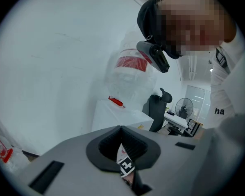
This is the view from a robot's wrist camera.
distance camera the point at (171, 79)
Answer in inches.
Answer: Maybe 45.3 inches.
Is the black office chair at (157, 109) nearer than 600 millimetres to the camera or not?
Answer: No.
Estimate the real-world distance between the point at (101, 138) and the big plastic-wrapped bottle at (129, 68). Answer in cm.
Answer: Estimated: 24.9 centimetres.
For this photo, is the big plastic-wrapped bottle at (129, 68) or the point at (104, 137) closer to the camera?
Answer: Looks like the point at (104, 137).
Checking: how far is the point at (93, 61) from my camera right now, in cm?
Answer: It's about 31.1 centimetres away.
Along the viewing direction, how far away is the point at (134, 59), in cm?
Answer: About 22.7 centimetres from the camera.
